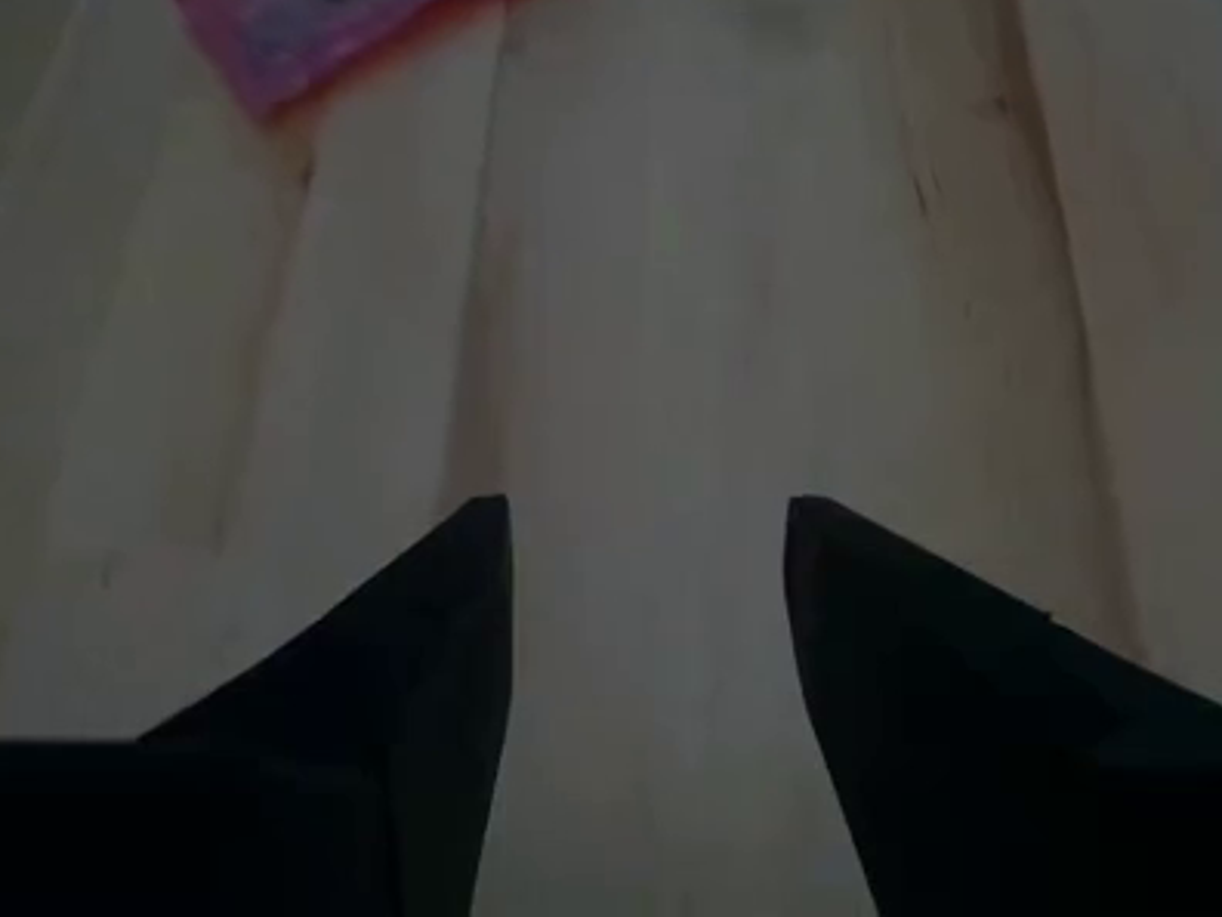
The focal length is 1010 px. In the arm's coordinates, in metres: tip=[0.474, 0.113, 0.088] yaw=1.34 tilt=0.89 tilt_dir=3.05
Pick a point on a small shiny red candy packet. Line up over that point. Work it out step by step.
Small shiny red candy packet: at (303, 4)
Where the gripper would land: (701, 709)
Gap right in the picture ≈ -0.101 m
Gap up in the picture ≈ 0.195 m
Picture right, in the arm's axes = (cos(yaw), sin(yaw)) = (cos(1.34), sin(1.34)) = (0.229, 0.973)
Picture up, in the arm's axes = (-sin(yaw), cos(yaw)) = (-0.973, 0.229)
Move = gap right × picture right + gap up × picture up = -0.101 × (0.229, 0.973) + 0.195 × (-0.973, 0.229) = (-0.213, -0.054) m
Target = tip + move = (0.474, 0.113) + (-0.213, -0.054) = (0.261, 0.059) m
Distance to move = √((-0.213)² + (-0.054)²) = 0.220 m
Lined up to begin with (within 0.02 m)? 0.220 ≥ 0.02, so no
